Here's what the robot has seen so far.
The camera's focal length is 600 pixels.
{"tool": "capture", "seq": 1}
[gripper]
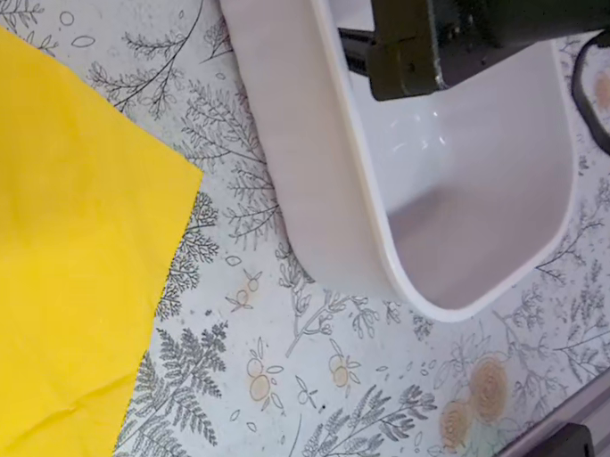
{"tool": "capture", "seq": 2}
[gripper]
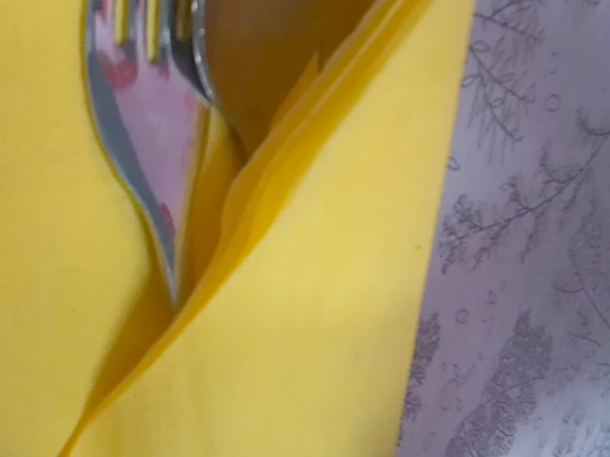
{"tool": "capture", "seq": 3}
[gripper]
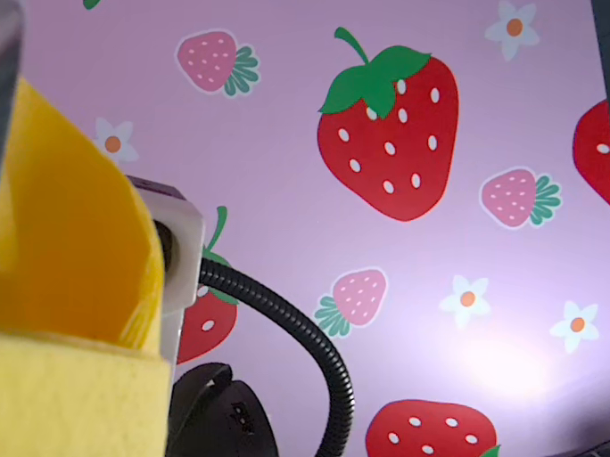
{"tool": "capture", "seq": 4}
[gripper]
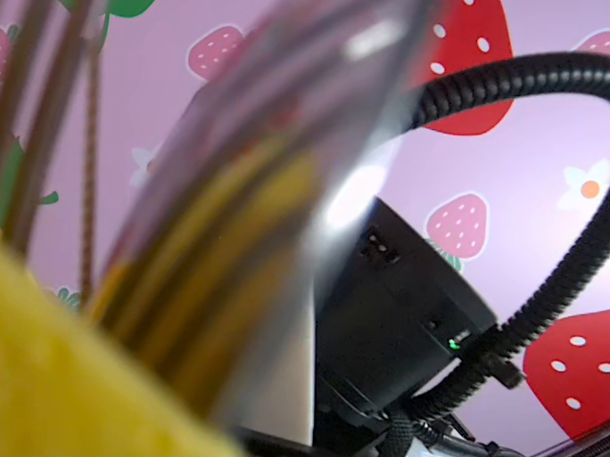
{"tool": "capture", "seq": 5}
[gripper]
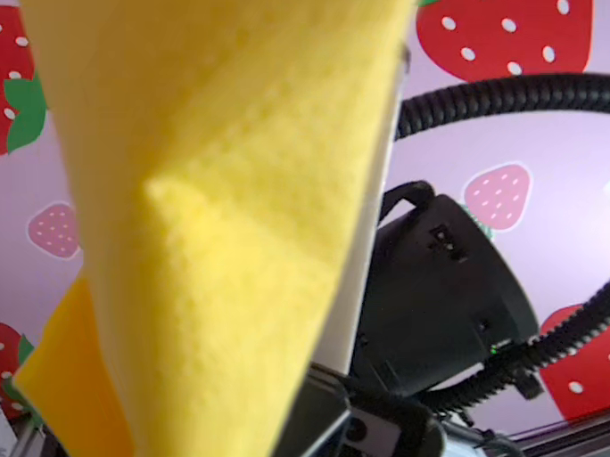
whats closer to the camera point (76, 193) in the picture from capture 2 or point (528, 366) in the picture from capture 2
Comparing point (76, 193) in the picture from capture 2 and point (528, 366) in the picture from capture 2, the smaller distance from the camera belongs to point (76, 193) in the picture from capture 2.
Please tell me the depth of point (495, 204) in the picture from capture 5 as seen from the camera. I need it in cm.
From the lens, point (495, 204) in the picture from capture 5 is about 77.3 centimeters away.
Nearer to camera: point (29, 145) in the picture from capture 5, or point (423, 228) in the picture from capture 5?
When point (29, 145) in the picture from capture 5 and point (423, 228) in the picture from capture 5 are compared by distance to the camera, the closer is point (423, 228) in the picture from capture 5.
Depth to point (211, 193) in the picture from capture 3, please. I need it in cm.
The depth at point (211, 193) in the picture from capture 3 is 71.9 centimeters.
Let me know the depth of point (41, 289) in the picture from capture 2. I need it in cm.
The distance between the lens and point (41, 289) in the picture from capture 2 is 7.1 centimeters.
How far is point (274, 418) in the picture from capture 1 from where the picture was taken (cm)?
The distance from the camera to point (274, 418) in the picture from capture 1 is 31.5 centimeters.
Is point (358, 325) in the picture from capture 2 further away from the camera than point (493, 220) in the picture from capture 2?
no
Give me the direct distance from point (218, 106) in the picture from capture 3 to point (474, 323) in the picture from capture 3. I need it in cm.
Straight-line distance, point (218, 106) in the picture from capture 3 to point (474, 323) in the picture from capture 3: 40.4 centimeters.
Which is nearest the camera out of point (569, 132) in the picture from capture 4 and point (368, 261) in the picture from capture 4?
Depth-wise, of point (569, 132) in the picture from capture 4 and point (368, 261) in the picture from capture 4, the nearer is point (368, 261) in the picture from capture 4.
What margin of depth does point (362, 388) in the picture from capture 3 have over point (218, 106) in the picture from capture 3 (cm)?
Behind point (218, 106) in the picture from capture 3, at a greater camera distance, sits point (362, 388) in the picture from capture 3, by 10.8 centimeters.
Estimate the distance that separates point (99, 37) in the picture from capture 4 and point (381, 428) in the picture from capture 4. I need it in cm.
The real-world distance between point (99, 37) in the picture from capture 4 and point (381, 428) in the picture from capture 4 is approximately 59.7 centimeters.
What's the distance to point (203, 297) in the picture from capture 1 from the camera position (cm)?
Point (203, 297) in the picture from capture 1 is at a depth of 28.5 centimeters.
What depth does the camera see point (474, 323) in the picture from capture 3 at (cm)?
The range from the camera to point (474, 323) in the picture from capture 3 is 85.8 centimeters.
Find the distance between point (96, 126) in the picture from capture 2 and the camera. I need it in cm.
Point (96, 126) in the picture from capture 2 has a depth from the camera of 7.3 centimeters.
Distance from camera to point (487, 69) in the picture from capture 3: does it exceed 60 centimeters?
yes
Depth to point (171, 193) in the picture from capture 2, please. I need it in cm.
Along the camera's viewing axis, point (171, 193) in the picture from capture 2 is 8.4 centimeters out.
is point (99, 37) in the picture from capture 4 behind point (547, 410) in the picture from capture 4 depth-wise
no
